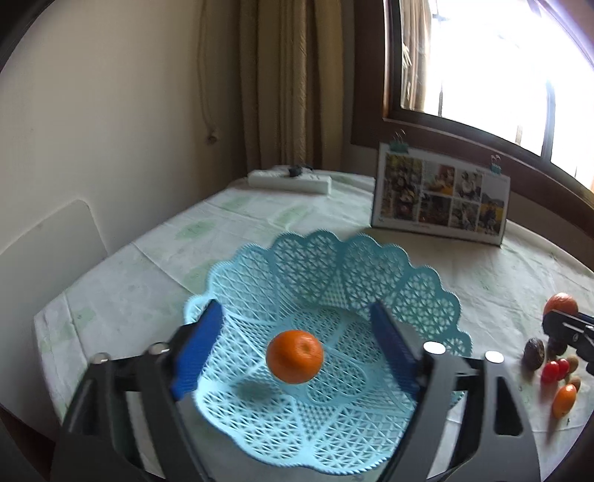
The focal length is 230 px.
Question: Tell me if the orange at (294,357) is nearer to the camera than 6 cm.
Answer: no

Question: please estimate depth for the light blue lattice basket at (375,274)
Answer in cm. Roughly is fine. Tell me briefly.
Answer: About 22 cm.

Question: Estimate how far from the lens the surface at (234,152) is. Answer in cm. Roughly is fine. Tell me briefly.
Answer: Roughly 81 cm from the viewpoint.

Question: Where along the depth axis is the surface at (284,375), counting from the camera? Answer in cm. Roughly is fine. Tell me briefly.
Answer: The camera is 13 cm from the surface at (284,375).

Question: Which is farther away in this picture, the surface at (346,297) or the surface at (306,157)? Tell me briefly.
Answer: I think the surface at (306,157).

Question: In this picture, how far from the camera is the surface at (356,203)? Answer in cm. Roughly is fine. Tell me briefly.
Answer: Roughly 44 cm from the viewpoint.

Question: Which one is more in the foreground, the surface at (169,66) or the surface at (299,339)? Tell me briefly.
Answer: The surface at (299,339), I think.

